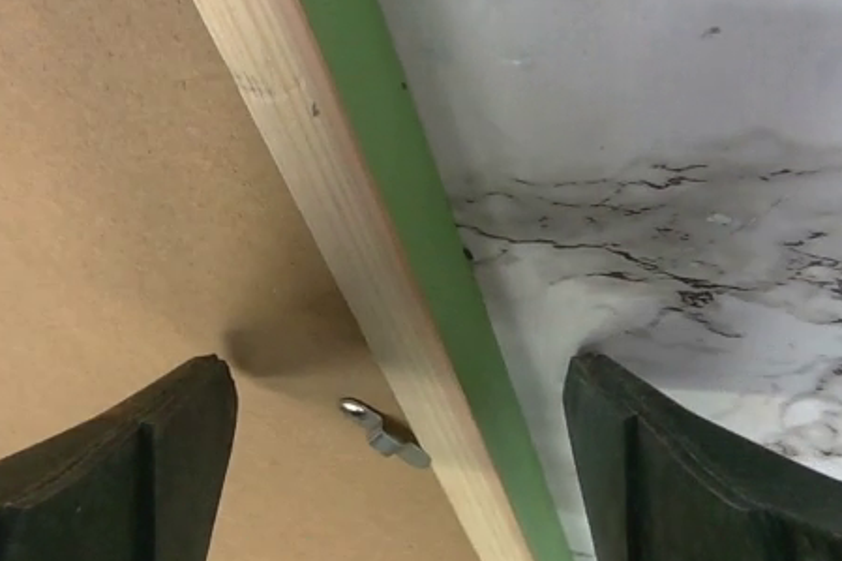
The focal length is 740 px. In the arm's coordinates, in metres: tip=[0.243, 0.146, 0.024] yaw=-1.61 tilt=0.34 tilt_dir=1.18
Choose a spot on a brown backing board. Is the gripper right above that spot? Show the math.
Brown backing board: at (60, 214)
Where the gripper would land: (400, 371)
Offset right in the image ≈ -0.072 m
Offset up in the image ≈ 0.023 m
Image right, in the arm's axes = (cos(yaw), sin(yaw)) = (cos(-1.61), sin(-1.61)) = (-0.039, -0.999)
Image up, in the arm's axes = (-sin(yaw), cos(yaw)) = (0.999, -0.039)
Move = offset right · image right + offset up · image up = -0.072 · (-0.039, -0.999) + 0.023 · (0.999, -0.039) = (0.026, 0.071) m
New position = tip + move = (0.243, 0.146) + (0.026, 0.071) = (0.269, 0.217) m
Length of the move = √(0.026² + 0.071²) = 0.076 m
Lined up (within 0.02 m)? 0.076 ≥ 0.02, so no
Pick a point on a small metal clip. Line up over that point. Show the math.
Small metal clip: at (364, 415)
Where the gripper would land: (400, 371)
Offset right in the image ≈ -0.007 m
Offset up in the image ≈ -0.013 m
Image right, in the arm's axes = (cos(yaw), sin(yaw)) = (cos(-1.61), sin(-1.61)) = (-0.039, -0.999)
Image up, in the arm's axes = (-sin(yaw), cos(yaw)) = (0.999, -0.039)
Move = offset right · image right + offset up · image up = -0.007 · (-0.039, -0.999) + (-0.013) · (0.999, -0.039) = (-0.013, 0.007) m
New position = tip + move = (0.243, 0.146) + (-0.013, 0.007) = (0.230, 0.153) m
Length of the move = √((-0.013)² + 0.007²) = 0.015 m
Lined up already (within 0.02 m)? 0.015 < 0.02, so yes
